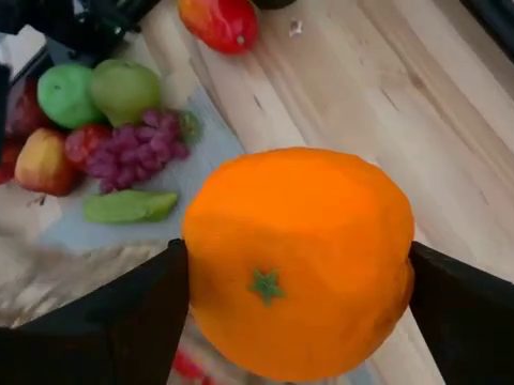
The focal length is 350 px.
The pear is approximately 78 mm in width.
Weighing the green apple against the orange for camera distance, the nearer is the orange.
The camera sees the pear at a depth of 383 mm.
